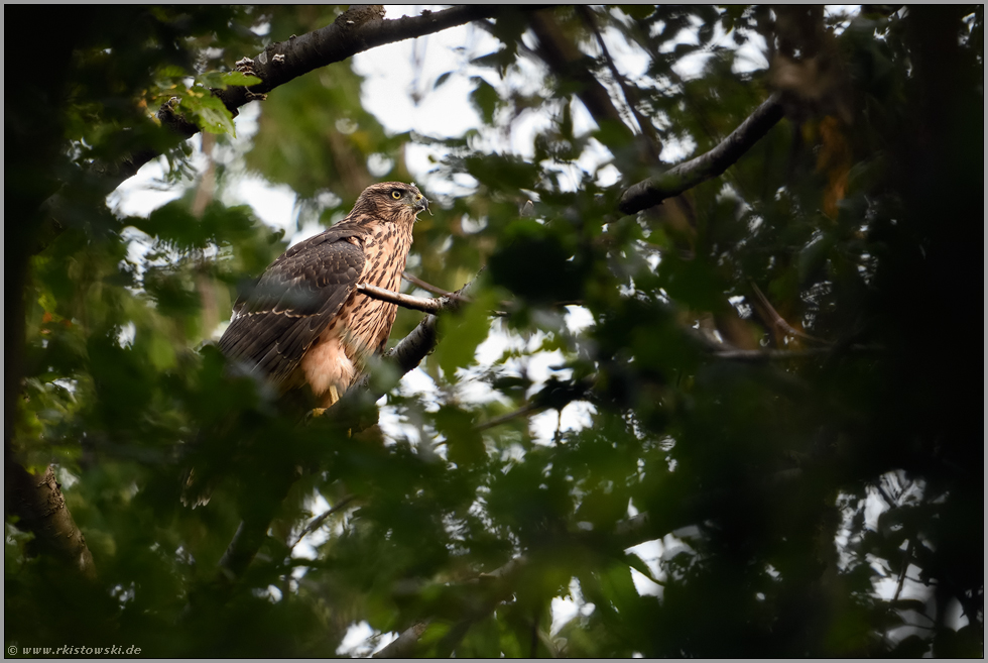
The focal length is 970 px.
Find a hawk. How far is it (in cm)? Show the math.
Pixel: (328, 299)
Endpoints: (265, 377), (416, 188)
Apparent size = √((416 − 265)² + (377 − 188)²) = 242 px
Real size ≈ 41.0 cm
Distance from the camera = focal length × real size ÷ apparent size = 970 × 41.0 ÷ 242 = 164.3 cm
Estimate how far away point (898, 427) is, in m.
0.630
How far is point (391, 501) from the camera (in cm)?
67.8
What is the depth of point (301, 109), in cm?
218.9
